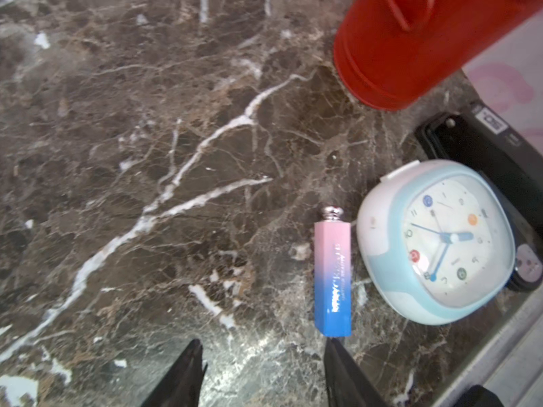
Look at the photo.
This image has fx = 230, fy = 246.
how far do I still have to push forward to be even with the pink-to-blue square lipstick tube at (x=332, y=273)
5.4 centimetres
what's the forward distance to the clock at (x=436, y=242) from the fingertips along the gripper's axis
6.7 centimetres
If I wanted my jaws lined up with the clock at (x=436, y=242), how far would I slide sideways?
right 11.7 centimetres
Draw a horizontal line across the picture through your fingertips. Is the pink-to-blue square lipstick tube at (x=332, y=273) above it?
yes
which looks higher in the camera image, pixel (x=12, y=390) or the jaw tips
the jaw tips
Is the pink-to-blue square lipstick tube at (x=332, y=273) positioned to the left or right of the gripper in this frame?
right
